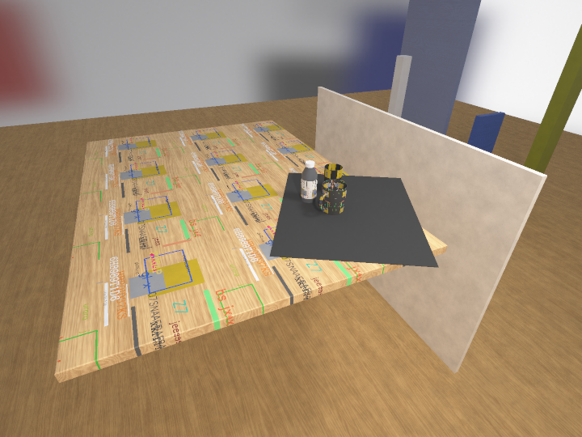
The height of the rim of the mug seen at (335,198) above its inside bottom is 0.08 m.
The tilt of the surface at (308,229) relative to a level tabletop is 0 degrees.
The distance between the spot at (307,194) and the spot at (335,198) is 0.12 m.
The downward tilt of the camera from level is 32 degrees.
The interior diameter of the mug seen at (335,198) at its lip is 0.07 m.
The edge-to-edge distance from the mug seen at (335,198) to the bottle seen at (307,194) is 0.04 m.
